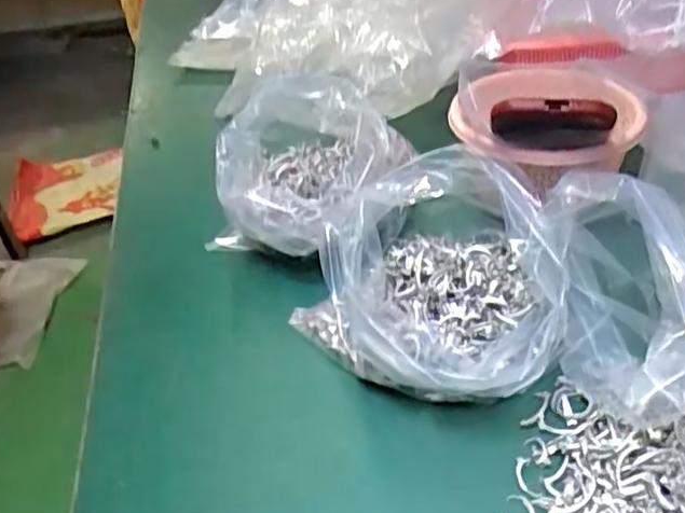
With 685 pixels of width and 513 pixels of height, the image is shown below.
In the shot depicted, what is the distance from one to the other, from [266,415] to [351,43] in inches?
13.18

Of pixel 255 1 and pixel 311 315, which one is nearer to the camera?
pixel 311 315

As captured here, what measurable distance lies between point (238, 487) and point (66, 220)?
1648 mm

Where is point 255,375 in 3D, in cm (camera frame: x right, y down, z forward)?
(-5.6, 7.7, 46.1)

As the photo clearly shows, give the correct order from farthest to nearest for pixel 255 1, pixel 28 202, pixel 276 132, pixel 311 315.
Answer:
pixel 28 202
pixel 255 1
pixel 276 132
pixel 311 315

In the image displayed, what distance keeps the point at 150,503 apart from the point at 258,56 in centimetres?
43.8

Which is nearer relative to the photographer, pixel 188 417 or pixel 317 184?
pixel 188 417

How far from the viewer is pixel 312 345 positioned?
475mm

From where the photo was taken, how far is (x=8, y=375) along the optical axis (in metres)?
1.46

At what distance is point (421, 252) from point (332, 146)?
175mm

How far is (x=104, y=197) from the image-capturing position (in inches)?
74.35

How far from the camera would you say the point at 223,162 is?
0.51 m

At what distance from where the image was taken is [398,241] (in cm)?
47.3

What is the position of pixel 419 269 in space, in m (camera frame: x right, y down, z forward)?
(0.049, 0.009, 0.446)

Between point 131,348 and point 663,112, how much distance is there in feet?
1.49

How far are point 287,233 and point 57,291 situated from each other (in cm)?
134.0

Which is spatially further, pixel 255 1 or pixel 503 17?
pixel 255 1

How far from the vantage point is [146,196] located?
2.224 feet

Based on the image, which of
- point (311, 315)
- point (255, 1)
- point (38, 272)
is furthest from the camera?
point (38, 272)

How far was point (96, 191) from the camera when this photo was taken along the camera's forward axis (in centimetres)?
190.3

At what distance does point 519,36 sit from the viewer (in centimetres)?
65.5

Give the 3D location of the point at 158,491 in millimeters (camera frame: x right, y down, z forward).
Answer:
(-102, 131, 402)

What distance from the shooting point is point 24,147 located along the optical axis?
2257 mm
